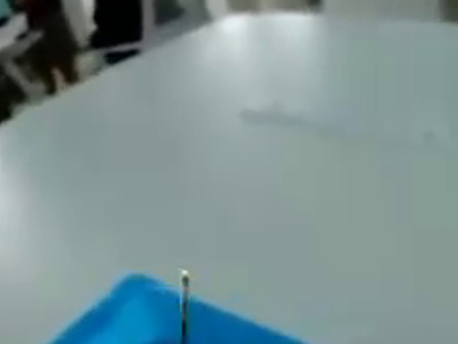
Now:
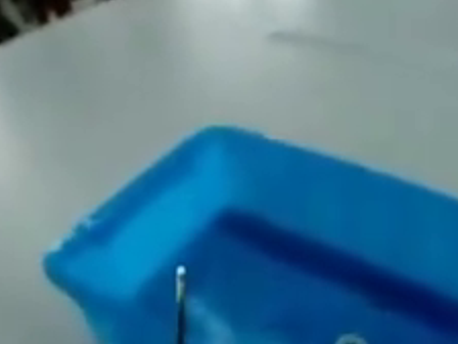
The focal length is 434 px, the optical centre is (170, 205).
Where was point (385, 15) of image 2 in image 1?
[369, 74]
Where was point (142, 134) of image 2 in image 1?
[106, 247]
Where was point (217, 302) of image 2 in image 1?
out of view
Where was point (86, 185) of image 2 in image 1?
[50, 307]
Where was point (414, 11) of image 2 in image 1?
[400, 64]
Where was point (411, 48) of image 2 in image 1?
[392, 115]
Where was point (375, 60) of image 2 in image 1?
[350, 137]
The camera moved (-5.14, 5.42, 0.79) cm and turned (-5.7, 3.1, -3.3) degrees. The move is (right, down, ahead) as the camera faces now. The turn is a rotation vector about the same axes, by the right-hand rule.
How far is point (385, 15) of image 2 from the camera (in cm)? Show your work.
Match in image 1: (369, 74)
Lens distortion: too large to triangulate
Depth by eye ≈ 53.9 cm
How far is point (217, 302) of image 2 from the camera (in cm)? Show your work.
Match in image 1: out of view, so can't triangulate
Depth by eye ≈ 20.5 cm
